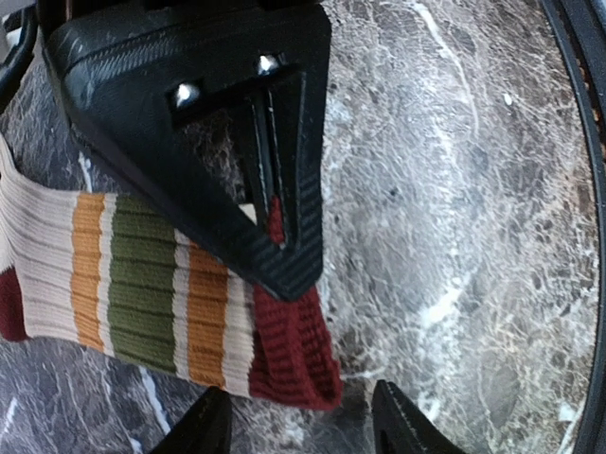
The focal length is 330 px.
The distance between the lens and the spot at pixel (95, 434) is one hundred twenty-four millimetres.
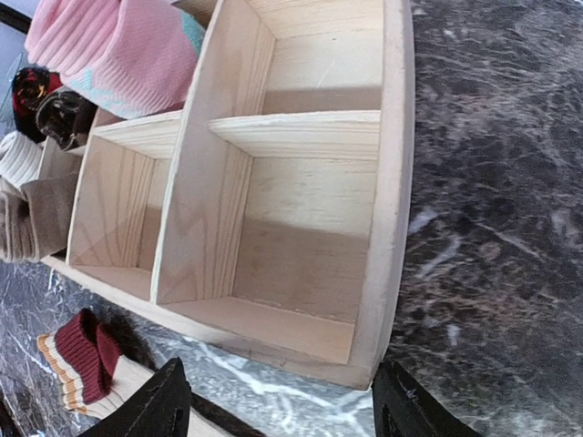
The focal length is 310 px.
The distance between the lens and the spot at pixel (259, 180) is one hundred forty-seven millimetres.
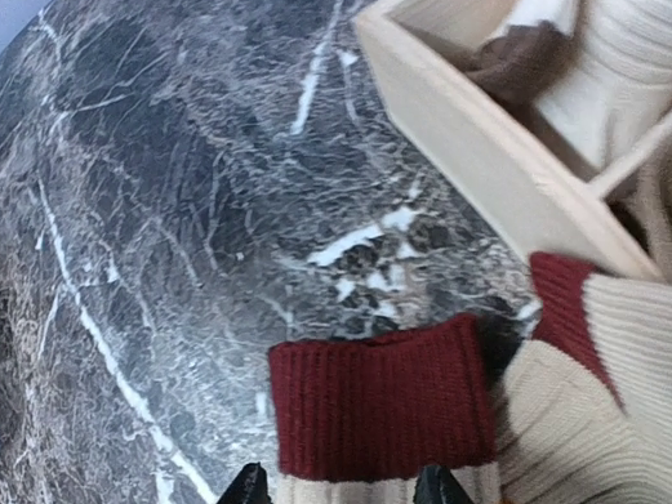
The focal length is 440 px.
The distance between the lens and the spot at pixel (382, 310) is one hundred thirty-nine millimetres.
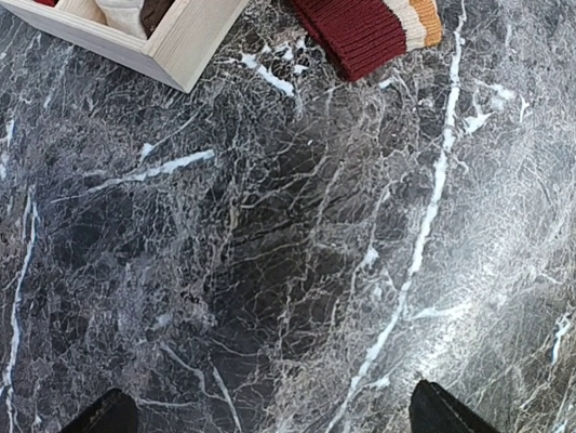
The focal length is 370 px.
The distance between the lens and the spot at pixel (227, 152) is one hundred ninety-eight millimetres.
